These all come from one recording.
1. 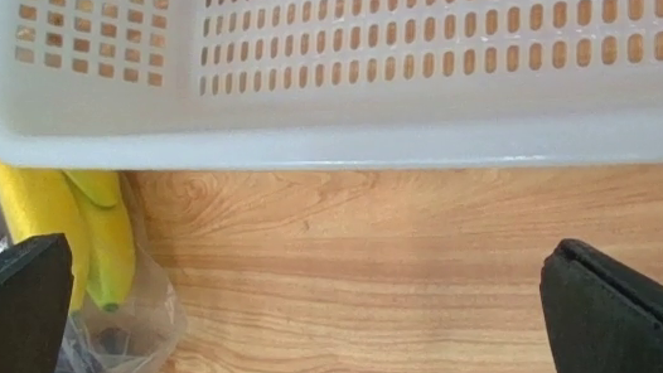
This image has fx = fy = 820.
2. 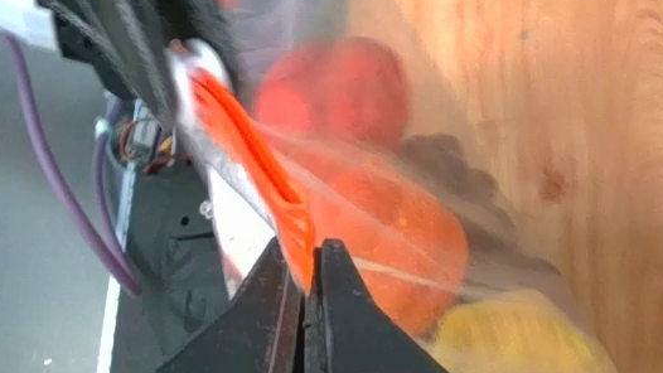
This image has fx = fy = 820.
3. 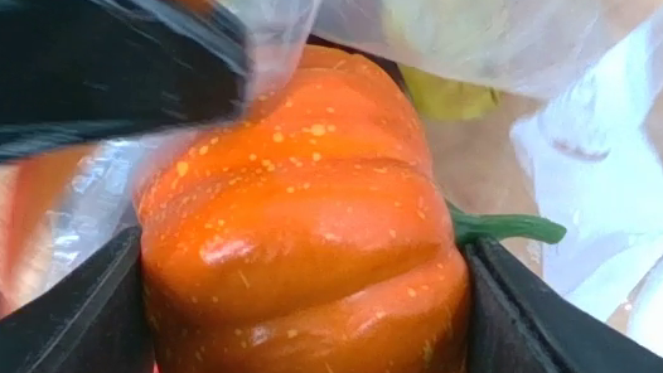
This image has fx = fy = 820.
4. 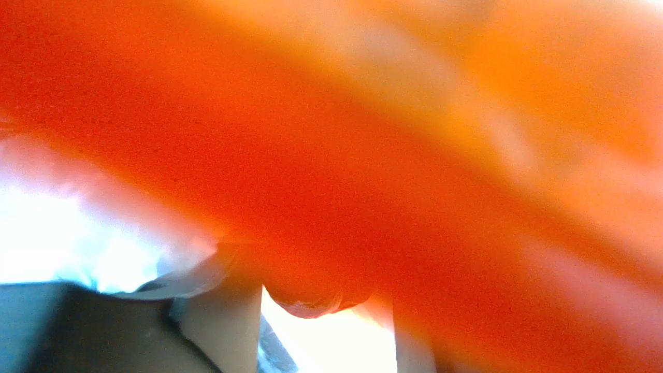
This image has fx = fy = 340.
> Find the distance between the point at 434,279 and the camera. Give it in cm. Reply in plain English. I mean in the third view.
About 11.4 centimetres from the camera.
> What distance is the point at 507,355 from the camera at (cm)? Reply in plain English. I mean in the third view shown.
The depth is 10.2 centimetres.
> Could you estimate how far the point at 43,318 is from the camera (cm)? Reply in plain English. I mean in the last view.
Roughly 3.3 centimetres.
